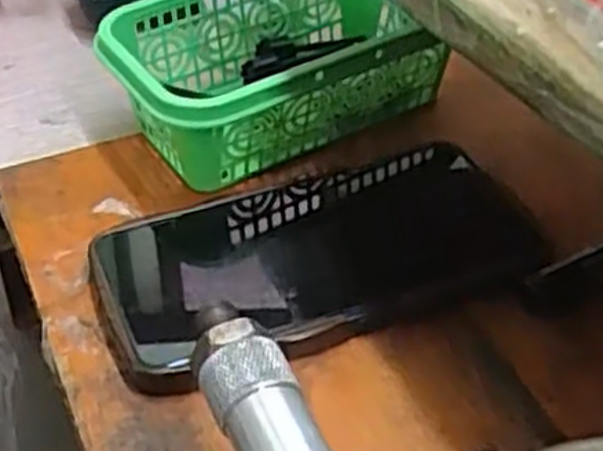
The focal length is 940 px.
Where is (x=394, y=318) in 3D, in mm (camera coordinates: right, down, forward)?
(32, 33, 353)

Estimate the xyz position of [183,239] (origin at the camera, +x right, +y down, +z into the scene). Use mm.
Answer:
(-52, 7, 415)

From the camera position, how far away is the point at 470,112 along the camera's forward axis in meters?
0.45

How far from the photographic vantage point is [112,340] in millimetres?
341

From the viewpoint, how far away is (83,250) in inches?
14.87

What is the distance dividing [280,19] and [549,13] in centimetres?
22.7

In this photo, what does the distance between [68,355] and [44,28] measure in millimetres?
243

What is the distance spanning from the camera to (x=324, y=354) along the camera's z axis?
1.132 feet

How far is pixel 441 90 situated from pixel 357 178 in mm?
61

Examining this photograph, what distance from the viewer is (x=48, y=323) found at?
1.148 ft

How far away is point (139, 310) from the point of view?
0.47 m

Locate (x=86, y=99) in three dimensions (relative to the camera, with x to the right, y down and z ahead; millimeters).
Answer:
(-108, -63, 459)

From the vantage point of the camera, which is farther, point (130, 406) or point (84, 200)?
point (84, 200)

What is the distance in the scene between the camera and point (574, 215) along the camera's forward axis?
15.30 inches

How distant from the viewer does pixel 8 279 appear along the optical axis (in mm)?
1245

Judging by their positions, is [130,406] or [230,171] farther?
[230,171]

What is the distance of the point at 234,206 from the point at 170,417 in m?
0.11

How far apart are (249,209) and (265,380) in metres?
0.18

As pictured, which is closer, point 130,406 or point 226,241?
point 130,406

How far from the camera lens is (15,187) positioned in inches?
16.01

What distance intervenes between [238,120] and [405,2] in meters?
0.10
